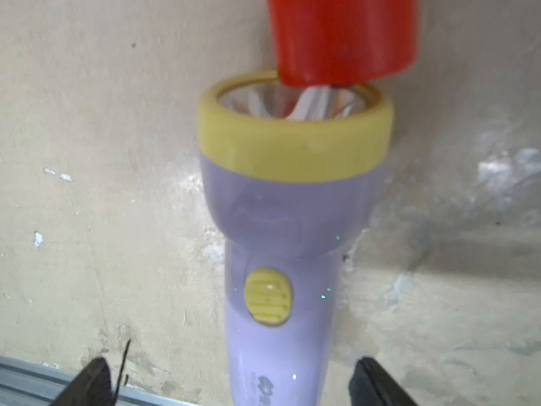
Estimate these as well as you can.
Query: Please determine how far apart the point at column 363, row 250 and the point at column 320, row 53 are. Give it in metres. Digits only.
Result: 0.075
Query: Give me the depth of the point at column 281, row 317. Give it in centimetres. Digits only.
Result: 9.5
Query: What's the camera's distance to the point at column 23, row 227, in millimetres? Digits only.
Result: 173
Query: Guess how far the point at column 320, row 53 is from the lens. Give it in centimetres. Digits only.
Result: 6.8
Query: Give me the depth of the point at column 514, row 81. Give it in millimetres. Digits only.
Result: 91
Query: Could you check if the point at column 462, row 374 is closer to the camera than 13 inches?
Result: Yes
